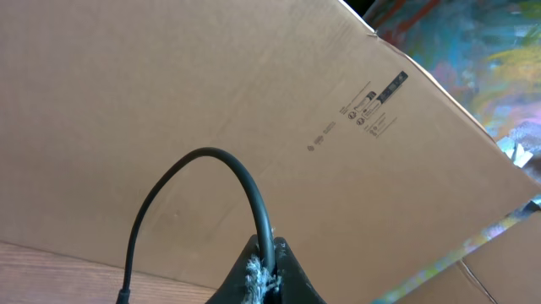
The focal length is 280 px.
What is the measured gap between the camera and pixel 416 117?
0.555 meters

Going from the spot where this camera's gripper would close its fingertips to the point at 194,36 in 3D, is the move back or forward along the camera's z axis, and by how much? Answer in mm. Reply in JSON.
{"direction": "forward", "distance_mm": 323}

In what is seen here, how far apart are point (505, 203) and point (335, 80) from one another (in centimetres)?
66.2

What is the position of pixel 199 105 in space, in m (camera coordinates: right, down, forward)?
(-0.125, -0.083, 0.480)

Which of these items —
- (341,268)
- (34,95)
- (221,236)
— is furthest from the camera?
(341,268)

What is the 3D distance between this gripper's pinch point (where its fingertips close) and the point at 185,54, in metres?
0.407

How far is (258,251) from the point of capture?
0.082 m

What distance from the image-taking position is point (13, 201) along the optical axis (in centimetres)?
52.7

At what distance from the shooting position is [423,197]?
69.6 centimetres

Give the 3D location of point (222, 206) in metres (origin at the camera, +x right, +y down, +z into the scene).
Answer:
(-0.109, 0.121, 0.616)

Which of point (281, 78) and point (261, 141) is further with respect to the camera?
point (261, 141)

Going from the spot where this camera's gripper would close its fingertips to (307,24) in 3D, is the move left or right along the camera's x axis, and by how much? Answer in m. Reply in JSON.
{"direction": "right", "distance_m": 0.058}

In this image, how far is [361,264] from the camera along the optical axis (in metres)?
0.832

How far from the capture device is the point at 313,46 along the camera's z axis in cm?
45.1

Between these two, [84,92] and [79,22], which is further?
[84,92]

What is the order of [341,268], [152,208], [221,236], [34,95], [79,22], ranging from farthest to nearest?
[341,268]
[221,236]
[152,208]
[34,95]
[79,22]

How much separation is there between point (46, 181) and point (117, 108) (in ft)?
0.716

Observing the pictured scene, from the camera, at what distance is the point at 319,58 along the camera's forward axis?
1.520 ft

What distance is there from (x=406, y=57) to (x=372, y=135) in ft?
0.530

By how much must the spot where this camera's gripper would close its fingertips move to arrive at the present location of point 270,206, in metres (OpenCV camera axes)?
(0.000, 0.092, 0.544)

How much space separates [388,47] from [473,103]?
81.3 centimetres

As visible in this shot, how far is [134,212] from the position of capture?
1.931 ft

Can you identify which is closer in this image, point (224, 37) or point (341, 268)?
point (224, 37)

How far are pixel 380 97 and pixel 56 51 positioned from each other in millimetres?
541

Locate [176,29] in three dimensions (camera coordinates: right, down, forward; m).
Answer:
(-0.142, -0.184, 0.409)

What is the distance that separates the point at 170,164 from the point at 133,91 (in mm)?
153

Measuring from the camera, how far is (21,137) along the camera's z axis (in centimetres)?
46.2
